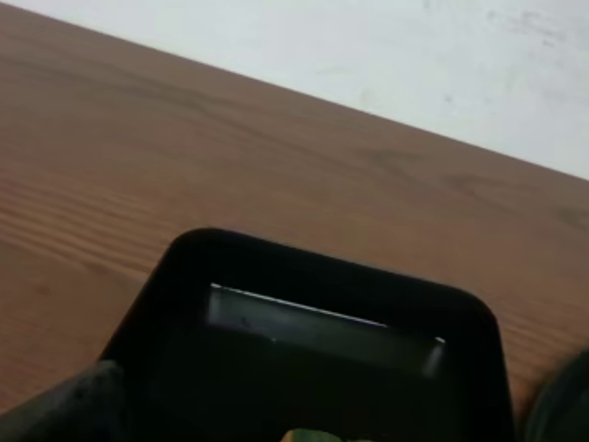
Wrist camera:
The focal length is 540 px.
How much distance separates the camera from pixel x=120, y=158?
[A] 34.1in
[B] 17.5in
B
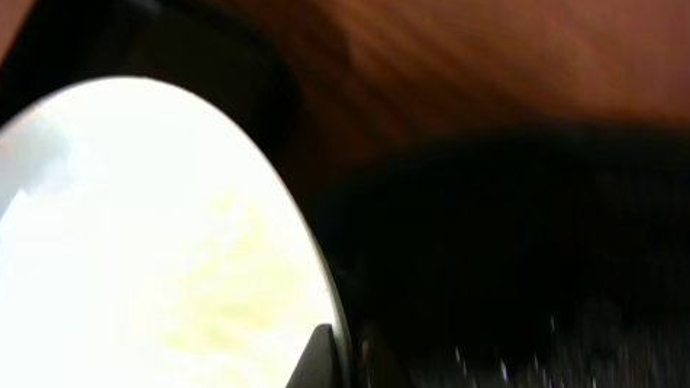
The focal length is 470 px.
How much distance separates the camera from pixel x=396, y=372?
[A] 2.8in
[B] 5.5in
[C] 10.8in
A
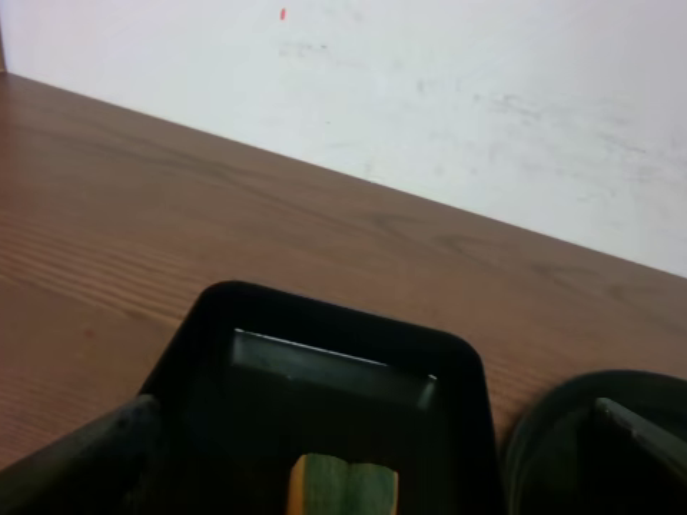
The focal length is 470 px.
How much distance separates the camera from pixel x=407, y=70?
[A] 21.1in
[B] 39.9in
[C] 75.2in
A
